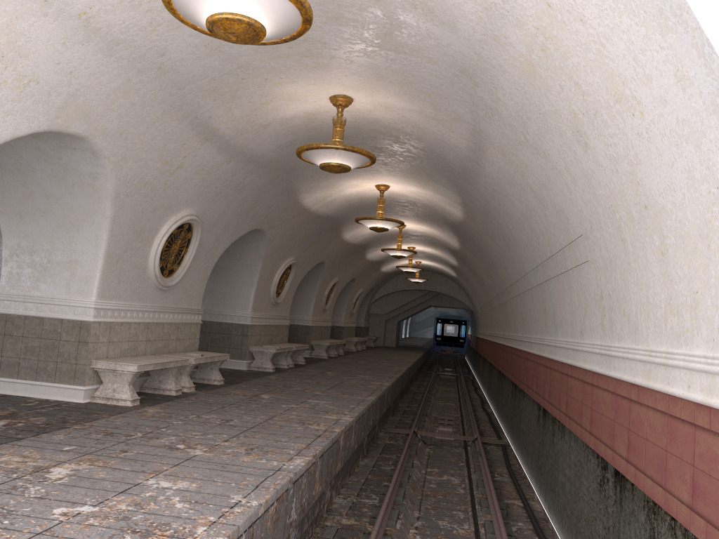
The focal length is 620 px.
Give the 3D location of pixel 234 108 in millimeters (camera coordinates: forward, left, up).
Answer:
(7584, 1518, 1963)

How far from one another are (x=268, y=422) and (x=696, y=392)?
16.1 ft

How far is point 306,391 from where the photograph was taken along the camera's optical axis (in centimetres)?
1045

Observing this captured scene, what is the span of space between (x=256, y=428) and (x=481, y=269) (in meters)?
11.3

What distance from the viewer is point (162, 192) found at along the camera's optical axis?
8.16m

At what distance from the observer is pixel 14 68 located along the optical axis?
5.00 m

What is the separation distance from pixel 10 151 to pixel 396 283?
25.6 metres

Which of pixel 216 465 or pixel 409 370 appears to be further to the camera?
pixel 409 370

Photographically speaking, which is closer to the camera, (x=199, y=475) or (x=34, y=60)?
(x=199, y=475)

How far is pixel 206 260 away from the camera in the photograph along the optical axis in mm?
10505

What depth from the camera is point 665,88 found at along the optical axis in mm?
3105

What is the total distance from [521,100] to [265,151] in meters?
4.86

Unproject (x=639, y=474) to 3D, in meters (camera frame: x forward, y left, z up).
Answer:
(4.16, -1.87, -1.37)

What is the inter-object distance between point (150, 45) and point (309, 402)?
5.37 metres

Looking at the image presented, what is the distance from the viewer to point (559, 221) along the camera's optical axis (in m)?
6.35

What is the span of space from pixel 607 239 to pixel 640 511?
2.02m

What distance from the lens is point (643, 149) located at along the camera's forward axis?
3655mm

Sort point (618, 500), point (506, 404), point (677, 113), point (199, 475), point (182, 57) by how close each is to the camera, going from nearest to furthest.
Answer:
1. point (677, 113)
2. point (199, 475)
3. point (618, 500)
4. point (182, 57)
5. point (506, 404)

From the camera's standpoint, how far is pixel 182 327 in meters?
10.1

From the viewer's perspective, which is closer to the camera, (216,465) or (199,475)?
(199,475)

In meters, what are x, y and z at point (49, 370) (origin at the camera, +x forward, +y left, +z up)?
(7.54, 3.76, -1.22)

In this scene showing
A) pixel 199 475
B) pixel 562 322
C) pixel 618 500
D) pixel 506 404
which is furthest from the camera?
pixel 506 404

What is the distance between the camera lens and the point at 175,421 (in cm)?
674
